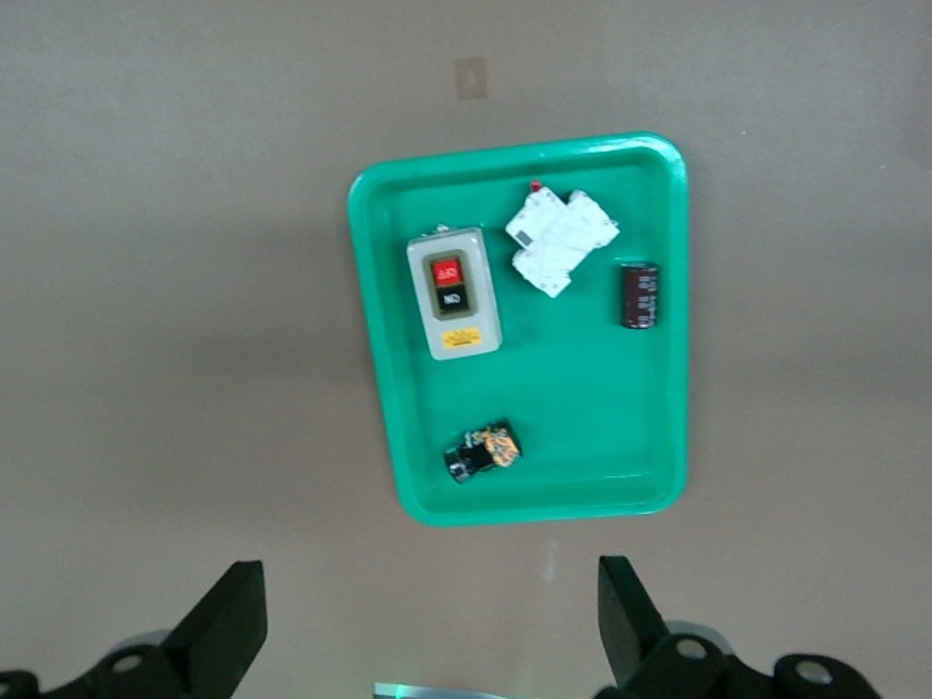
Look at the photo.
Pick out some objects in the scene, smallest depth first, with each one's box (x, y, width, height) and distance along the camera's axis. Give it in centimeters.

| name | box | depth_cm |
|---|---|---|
| white circuit breaker | [408, 227, 93, 133] | 43.5 |
| white circuit breaker | [505, 186, 114, 113] | 43.6 |
| black cylindrical capacitor | [622, 262, 36, 67] | 45.0 |
| black electronic component | [444, 419, 77, 64] | 50.5 |
| green plastic tray | [348, 133, 341, 393] | 51.3 |

